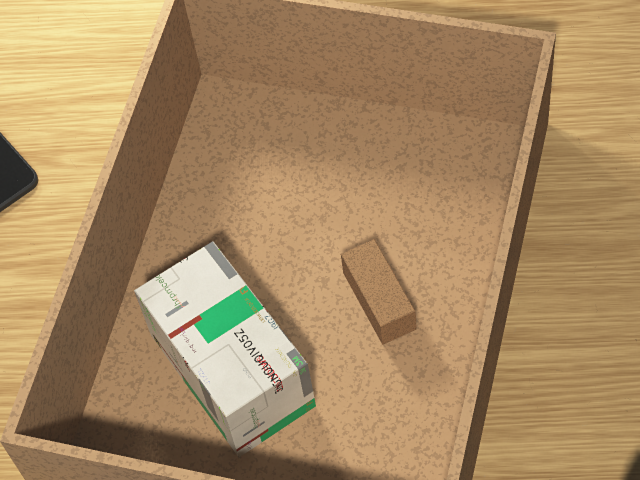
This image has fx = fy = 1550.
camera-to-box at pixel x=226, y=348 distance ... 1.10 meters.
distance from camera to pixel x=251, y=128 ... 1.28 meters.
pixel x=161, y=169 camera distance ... 1.25 meters.
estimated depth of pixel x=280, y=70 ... 1.28 meters.
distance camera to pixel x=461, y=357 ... 1.16 meters.
